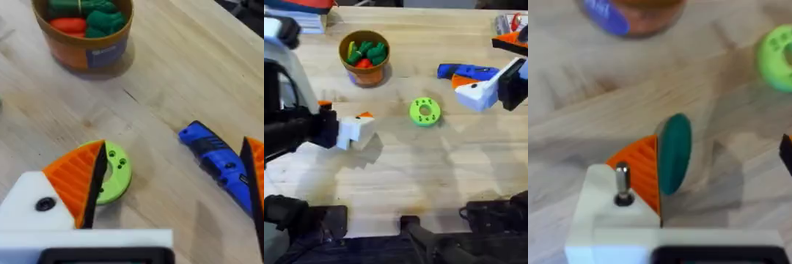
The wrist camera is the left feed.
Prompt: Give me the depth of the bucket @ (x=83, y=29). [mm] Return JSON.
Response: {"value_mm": 418}

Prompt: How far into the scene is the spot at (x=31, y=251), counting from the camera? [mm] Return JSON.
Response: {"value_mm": 99}

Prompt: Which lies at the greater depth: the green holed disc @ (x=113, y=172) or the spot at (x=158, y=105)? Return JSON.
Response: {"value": "spot at (x=158, y=105)"}

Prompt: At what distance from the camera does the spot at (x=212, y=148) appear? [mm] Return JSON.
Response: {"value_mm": 390}

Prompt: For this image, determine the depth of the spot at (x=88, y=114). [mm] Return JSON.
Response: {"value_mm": 432}

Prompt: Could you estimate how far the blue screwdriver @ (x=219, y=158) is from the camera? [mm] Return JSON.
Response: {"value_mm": 383}

